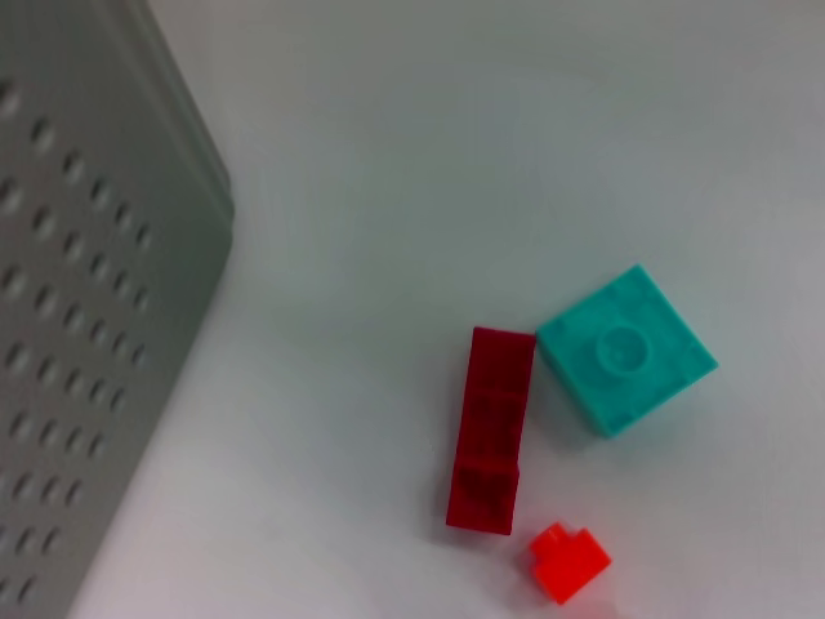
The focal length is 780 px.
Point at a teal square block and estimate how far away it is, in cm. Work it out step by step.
Pixel: (625, 351)
Endpoints: (564, 390), (677, 314)
Size in pixels = √((677 − 564)² + (390 − 314)²) = 136 px
Real size ≈ 3.4 cm
Distance from the camera = focal length × real size ÷ size in pixels = 780 × 3.4 ÷ 136 = 19.5 cm
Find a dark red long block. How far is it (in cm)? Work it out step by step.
Pixel: (491, 432)
Endpoints: (478, 530), (505, 331)
Size in pixels = √((505 − 478)² + (530 − 331)²) = 201 px
Real size ≈ 4.8 cm
Distance from the camera = focal length × real size ÷ size in pixels = 780 × 4.8 ÷ 201 = 18.6 cm
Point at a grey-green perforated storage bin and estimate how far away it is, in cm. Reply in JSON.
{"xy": [90, 323], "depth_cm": 14.7}
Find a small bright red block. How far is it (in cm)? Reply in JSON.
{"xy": [567, 562], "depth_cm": 18.0}
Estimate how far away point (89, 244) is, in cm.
13.9
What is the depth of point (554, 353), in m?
0.19
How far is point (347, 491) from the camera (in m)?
0.20
